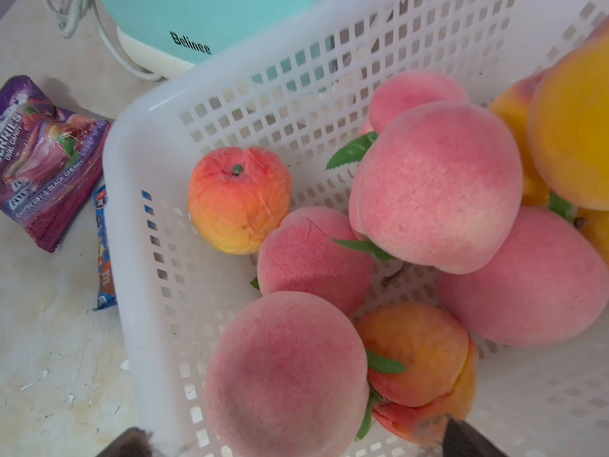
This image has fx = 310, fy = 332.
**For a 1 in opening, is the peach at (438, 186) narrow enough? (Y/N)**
N.

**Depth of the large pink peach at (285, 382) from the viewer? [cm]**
12.1 cm.

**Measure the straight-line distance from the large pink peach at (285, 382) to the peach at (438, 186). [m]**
0.097 m.

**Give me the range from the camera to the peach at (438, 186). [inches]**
5.1 in.

